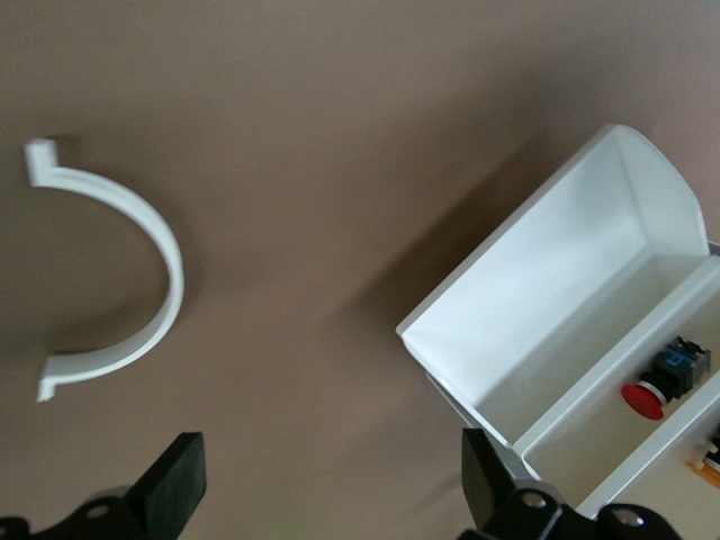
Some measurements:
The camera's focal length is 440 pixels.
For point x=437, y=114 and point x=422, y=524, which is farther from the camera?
point x=422, y=524

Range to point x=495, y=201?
0.444 metres

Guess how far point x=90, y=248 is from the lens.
0.316 metres

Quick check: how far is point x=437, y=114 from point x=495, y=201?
0.117 metres

